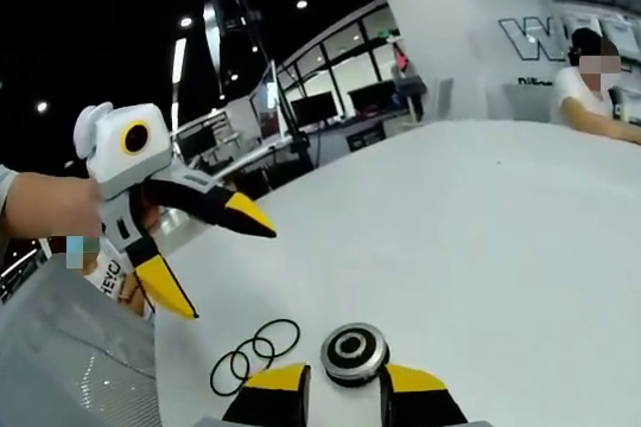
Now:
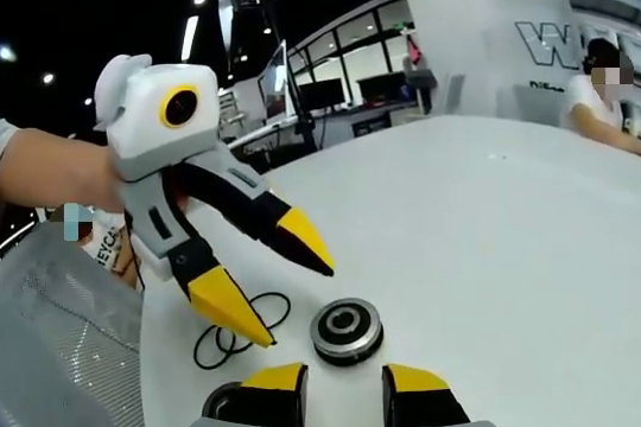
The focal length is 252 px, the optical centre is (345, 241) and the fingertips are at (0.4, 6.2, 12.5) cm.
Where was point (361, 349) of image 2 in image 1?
[368, 371]
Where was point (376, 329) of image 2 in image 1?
[382, 351]
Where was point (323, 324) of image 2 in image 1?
[332, 349]
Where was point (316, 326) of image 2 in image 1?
[325, 351]
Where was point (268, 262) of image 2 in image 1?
[275, 287]
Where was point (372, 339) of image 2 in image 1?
[378, 362]
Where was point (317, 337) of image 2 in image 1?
[327, 362]
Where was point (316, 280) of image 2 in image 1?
[322, 305]
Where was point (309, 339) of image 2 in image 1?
[319, 363]
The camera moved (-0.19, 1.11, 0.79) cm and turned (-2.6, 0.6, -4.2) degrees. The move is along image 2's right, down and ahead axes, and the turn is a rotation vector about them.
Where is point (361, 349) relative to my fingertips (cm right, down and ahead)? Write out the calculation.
In image 1: (368, 371)
Lens distortion: too large to triangulate
Depth by eye ≈ 12.8 cm
Right of the camera ≈ 0.9 cm
Down from the camera ≈ 5.9 cm
Offset = (right, down, depth) - fingertips = (0.9, 5.9, 12.8) - (0.4, 6.2, 12.5) = (0.5, -0.3, 0.3) cm
Between the fingers? yes
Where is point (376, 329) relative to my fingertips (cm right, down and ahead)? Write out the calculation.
In image 1: (382, 351)
Lens distortion: too large to triangulate
Depth by eye ≈ 13.4 cm
Right of the camera ≈ 1.8 cm
Down from the camera ≈ 4.9 cm
Offset = (right, down, depth) - fingertips = (1.8, 4.9, 13.4) - (0.4, 6.2, 12.5) = (1.4, -1.3, 0.9) cm
Between the fingers? maybe
